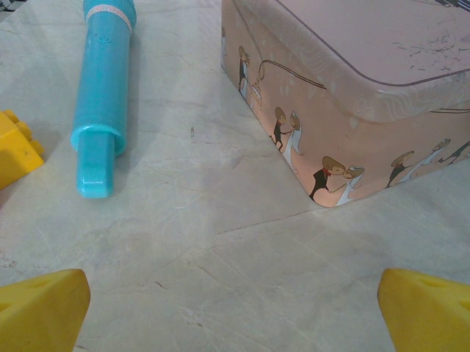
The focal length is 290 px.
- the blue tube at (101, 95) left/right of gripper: left
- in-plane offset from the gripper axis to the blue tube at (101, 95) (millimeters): left by 83, up by 39
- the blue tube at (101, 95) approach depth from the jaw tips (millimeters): 119
